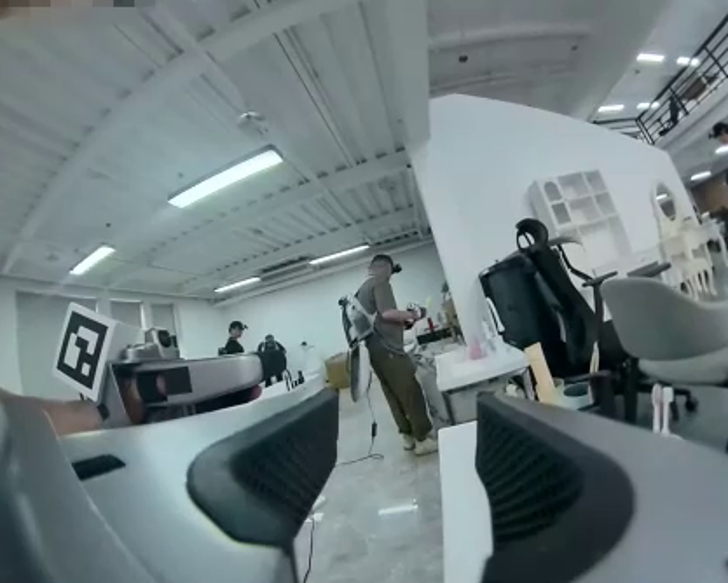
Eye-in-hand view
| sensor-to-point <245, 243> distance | 410 centimetres |
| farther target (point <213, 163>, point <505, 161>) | point <505, 161> |
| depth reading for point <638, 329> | 51 centimetres |
